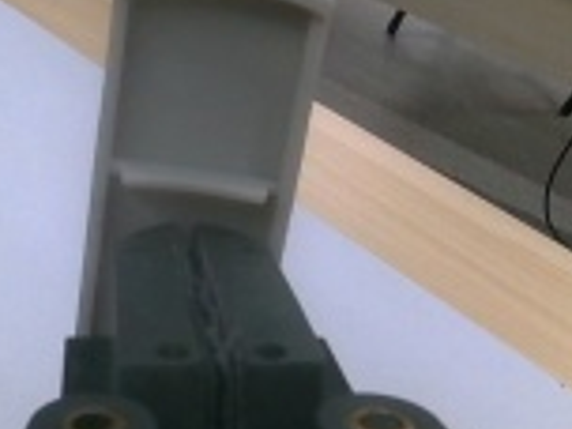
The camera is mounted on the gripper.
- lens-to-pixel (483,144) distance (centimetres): 162
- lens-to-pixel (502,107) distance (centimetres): 173
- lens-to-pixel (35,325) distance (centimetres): 27
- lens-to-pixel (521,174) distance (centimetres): 157
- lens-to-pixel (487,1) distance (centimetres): 137
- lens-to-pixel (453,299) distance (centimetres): 36
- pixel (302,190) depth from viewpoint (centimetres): 40
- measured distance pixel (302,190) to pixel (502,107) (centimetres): 141
